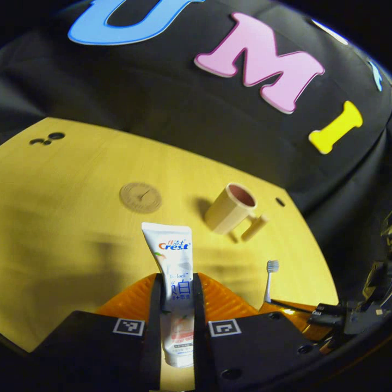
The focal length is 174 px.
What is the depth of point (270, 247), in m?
0.42
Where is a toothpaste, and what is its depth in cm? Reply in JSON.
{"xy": [175, 275], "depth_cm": 12.3}
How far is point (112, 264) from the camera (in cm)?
23.7
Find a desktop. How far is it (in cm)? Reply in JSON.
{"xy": [48, 228], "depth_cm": 22.4}
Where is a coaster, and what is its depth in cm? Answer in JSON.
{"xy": [141, 197], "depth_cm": 36.9}
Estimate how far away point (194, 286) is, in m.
0.12
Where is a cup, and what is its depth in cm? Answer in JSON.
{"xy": [232, 208], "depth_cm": 32.6}
